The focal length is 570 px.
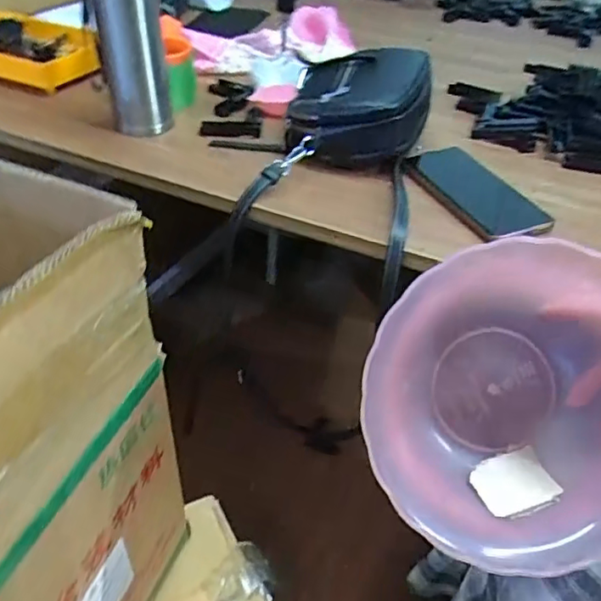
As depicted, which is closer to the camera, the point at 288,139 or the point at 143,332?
the point at 143,332

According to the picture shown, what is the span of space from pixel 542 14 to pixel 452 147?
2.078 ft

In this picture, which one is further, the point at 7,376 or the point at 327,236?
the point at 327,236

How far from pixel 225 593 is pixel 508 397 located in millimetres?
422

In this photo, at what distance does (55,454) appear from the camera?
40.4 centimetres

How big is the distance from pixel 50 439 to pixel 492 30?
0.976 m

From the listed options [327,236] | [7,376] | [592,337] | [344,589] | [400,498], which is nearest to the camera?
[7,376]

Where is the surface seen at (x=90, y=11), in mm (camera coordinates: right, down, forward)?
(-225, -310, 615)

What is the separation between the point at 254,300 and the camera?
4.766 ft

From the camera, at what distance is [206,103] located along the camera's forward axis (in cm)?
73.5

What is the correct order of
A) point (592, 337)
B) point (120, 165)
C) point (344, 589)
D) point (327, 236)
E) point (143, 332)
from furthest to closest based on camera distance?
point (344, 589), point (120, 165), point (327, 236), point (143, 332), point (592, 337)

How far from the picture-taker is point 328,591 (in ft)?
3.246

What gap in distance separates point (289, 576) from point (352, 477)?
0.201 metres

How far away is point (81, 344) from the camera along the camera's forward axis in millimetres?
403

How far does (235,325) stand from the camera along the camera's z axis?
4.933 ft

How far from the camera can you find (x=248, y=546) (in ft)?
2.395

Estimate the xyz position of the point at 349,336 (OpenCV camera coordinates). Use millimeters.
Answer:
(133, 98, 1562)

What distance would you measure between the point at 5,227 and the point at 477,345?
41.1 centimetres

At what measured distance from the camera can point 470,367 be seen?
452 mm

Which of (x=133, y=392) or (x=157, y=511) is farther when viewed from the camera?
(x=157, y=511)

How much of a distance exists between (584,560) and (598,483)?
0.055 metres

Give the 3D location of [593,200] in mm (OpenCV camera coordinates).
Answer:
(299, -102, 585)

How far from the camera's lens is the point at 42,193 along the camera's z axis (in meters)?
0.450
